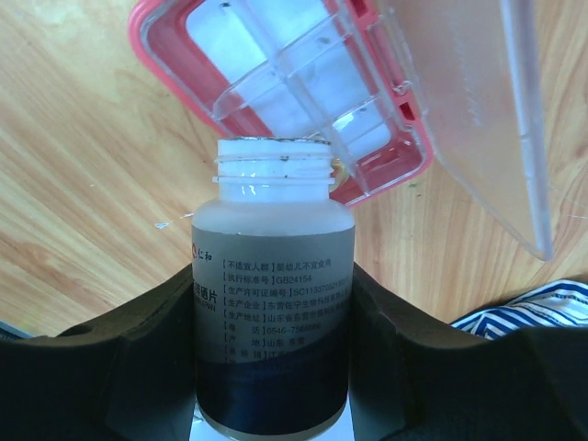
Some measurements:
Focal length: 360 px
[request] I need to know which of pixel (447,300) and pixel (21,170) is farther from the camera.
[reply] Pixel (447,300)
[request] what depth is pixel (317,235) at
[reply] 9.2 cm
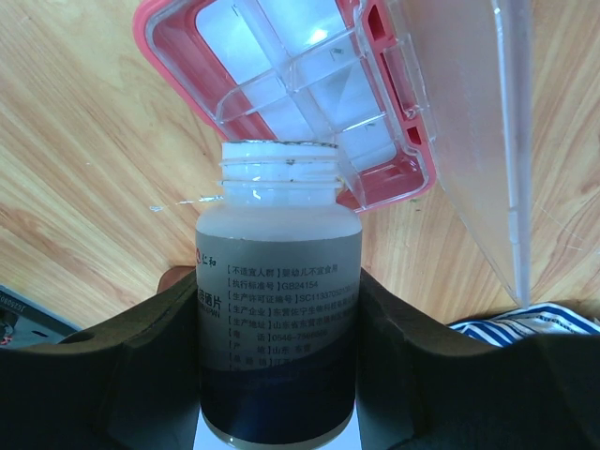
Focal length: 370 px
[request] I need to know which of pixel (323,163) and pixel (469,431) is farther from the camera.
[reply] Pixel (323,163)
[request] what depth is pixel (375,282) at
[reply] 11.9 cm
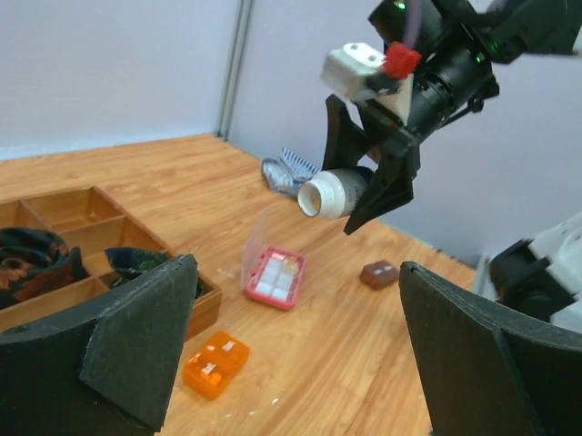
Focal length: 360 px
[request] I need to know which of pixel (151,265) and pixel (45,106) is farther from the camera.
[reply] Pixel (45,106)
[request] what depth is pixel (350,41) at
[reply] 76.6 cm
